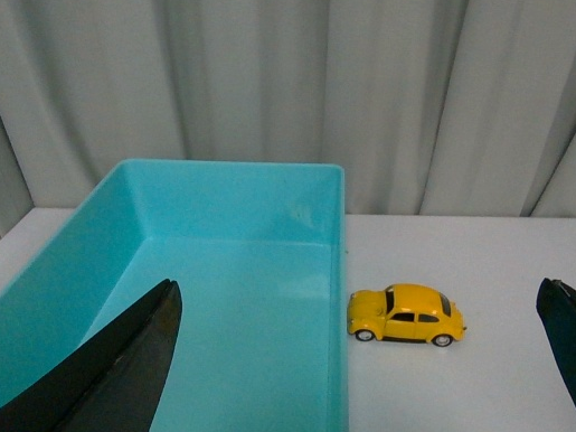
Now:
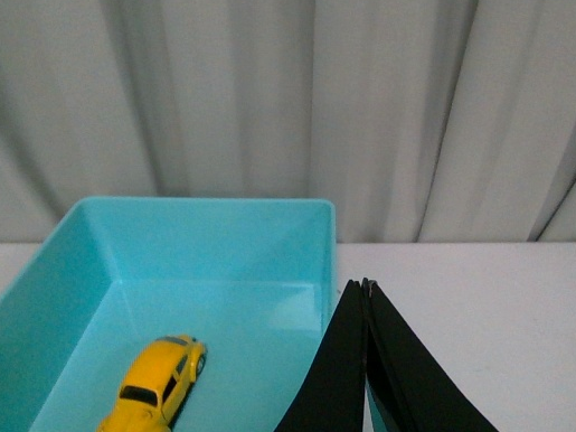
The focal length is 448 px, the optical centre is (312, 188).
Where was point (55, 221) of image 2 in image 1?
[95, 183]
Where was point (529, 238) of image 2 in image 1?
[522, 213]
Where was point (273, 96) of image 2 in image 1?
[292, 74]
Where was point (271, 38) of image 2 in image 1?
[291, 22]
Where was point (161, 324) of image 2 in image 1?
[188, 273]
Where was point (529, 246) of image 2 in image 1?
[522, 221]
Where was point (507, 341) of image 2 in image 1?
[496, 296]
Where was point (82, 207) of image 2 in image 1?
[122, 167]
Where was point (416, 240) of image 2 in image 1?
[418, 212]
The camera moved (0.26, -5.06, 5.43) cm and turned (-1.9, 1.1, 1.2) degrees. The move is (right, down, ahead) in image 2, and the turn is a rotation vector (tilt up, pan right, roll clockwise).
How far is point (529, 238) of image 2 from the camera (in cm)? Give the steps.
In image 1: (522, 213)
Lens distortion: small
Corrected for the turn = (522, 213) rotated by (1.9, -1.1, -1.2) degrees = (512, 194)
Parallax in y = 194 − 238 = -44 px
Pixels from centre = 194 − 188 = 6 px
Depth = (focal length × move down − pixels from centre × move ahead) / parallax = (448 × (-5.06) − 6 × 5.43) / (-44) = (-2266.88 − 32.58) / (-44) = -2299.46 / (-44) = 52.3 cm
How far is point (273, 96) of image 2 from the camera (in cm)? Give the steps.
In image 1: (292, 74)
Lens distortion: small
Corrected for the turn = (292, 74) rotated by (1.9, -1.1, -1.2) degrees = (281, 58)
Parallax in y = 58 − 96 = -38 px
Pixels from centre = 58 − 188 = -130 px
Depth = (focal length × move down − pixels from centre × move ahead) / parallax = (448 × (-5.06) − (-130) × 5.43) / (-38) = (-2266.88 − (-705.9)) / (-38) = -1560.98 / (-38) = 41.1 cm
